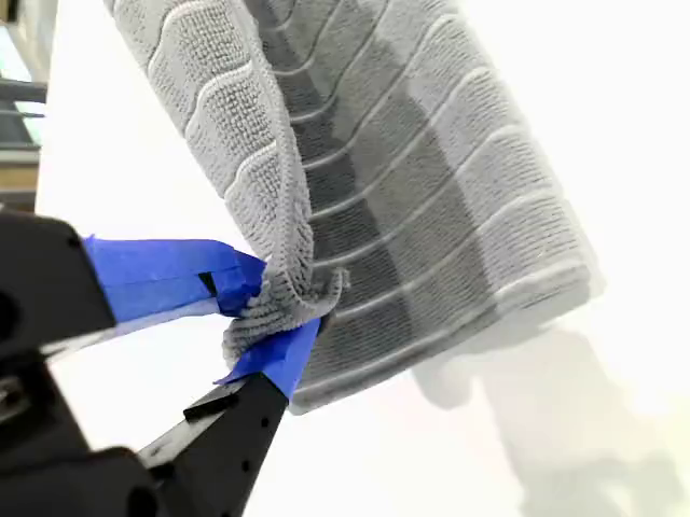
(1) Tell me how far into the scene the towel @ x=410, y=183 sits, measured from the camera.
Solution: 17.7 centimeters.
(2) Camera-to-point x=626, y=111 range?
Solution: 15.4 centimeters.
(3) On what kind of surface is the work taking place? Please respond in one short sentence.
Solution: The work is taking place on a plain white surface.
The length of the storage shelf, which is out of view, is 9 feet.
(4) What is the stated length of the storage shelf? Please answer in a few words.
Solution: 9 feet
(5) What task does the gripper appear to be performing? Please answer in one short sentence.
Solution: The gripper appears to be grasping and lifting or folding a grey cloth.
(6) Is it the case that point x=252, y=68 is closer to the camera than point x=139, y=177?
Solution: Yes.
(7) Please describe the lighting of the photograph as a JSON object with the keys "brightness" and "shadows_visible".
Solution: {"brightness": "bright", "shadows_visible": true}
